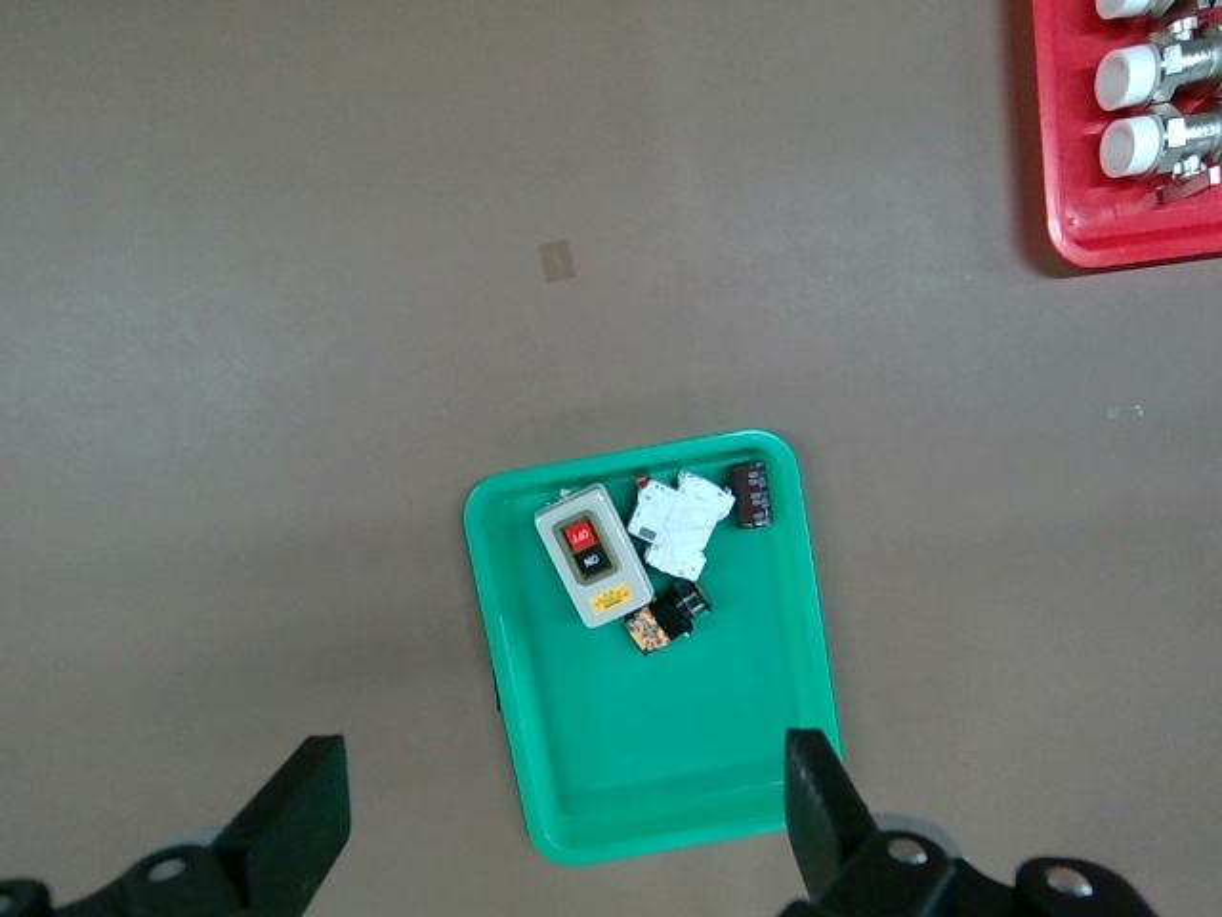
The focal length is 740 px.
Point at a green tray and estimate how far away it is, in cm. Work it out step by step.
Position in the image: (642, 753)
Edge pixels: (623, 451), (693, 844)
Span in the image = √((693 - 623)² + (844 - 451)²) = 399 px
Actual span ≈ 33.2 cm
Depth = focal length × actual span / span in the image = 740 × 33.2 / 399 = 61.6 cm
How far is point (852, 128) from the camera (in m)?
0.572
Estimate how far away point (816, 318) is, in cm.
58.9
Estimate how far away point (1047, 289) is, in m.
0.588
